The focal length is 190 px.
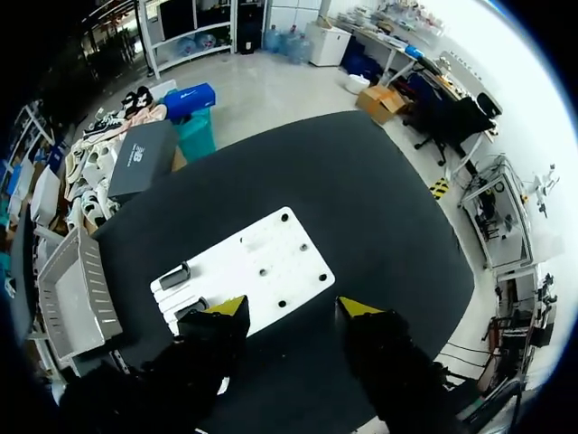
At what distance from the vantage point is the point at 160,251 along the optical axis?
11.44 inches

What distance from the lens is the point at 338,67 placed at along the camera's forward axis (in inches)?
77.40

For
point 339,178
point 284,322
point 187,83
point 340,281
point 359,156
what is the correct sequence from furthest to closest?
1. point 187,83
2. point 359,156
3. point 339,178
4. point 340,281
5. point 284,322

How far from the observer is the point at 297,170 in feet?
1.247

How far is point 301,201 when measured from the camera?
1.180ft

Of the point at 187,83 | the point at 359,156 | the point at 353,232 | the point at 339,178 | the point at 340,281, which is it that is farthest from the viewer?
the point at 187,83

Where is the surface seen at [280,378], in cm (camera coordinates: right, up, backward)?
(-2.2, -26.5, -25.6)

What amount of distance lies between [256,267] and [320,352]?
0.188 meters

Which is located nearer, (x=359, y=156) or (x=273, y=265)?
(x=273, y=265)

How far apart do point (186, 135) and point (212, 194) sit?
87.5 cm

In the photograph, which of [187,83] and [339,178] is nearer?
[339,178]

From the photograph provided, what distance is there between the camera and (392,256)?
353 mm

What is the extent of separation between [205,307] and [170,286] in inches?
2.80

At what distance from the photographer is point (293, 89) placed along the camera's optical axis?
5.321 ft

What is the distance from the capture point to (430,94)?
4.113ft

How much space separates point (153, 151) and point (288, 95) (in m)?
1.572

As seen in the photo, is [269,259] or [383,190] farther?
[383,190]

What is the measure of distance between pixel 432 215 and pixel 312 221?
337 mm

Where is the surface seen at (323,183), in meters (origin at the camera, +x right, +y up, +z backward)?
(0.063, 0.088, -0.379)

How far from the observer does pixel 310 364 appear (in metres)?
0.270

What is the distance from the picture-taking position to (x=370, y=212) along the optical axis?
0.375 meters

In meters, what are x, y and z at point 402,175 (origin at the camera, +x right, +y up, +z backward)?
(0.286, 0.134, -0.427)

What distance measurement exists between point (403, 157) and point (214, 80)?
7.261 ft
